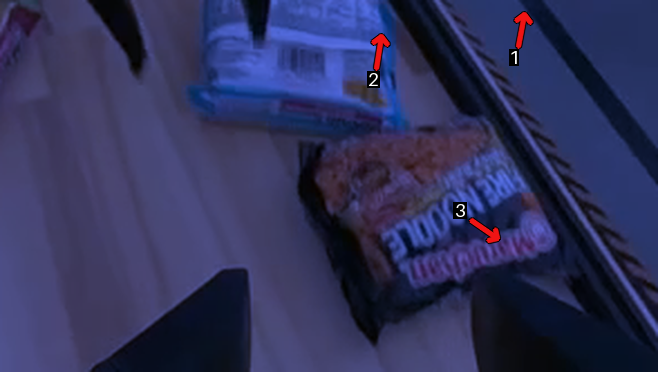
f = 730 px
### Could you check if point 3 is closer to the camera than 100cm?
yep

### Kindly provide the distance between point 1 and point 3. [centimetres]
157.7cm

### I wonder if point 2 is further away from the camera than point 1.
nope

